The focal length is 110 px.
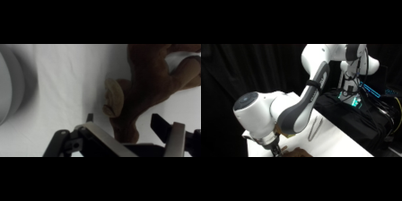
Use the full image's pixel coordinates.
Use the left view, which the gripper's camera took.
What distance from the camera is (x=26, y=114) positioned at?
21.8 cm

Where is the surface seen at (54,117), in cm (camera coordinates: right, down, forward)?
(-9.4, 3.3, 21.9)

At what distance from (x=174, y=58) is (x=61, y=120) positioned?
0.24 metres

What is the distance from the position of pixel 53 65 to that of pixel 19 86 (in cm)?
6.5

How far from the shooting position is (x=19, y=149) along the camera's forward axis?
0.24 meters

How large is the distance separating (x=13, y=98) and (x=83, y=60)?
12.2cm

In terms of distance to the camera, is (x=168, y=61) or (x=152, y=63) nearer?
(x=152, y=63)

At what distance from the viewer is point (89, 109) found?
0.21 m

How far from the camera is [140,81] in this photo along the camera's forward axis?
6.37 inches

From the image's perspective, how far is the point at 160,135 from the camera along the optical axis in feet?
0.42

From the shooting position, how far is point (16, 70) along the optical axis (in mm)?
161

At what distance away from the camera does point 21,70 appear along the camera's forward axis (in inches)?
7.13

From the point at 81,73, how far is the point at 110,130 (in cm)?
12.7

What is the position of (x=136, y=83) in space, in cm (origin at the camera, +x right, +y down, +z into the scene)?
(5.4, -2.8, 16.3)

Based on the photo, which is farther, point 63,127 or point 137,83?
point 63,127

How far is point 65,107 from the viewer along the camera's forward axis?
0.21 metres

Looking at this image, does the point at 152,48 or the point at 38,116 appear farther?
the point at 38,116
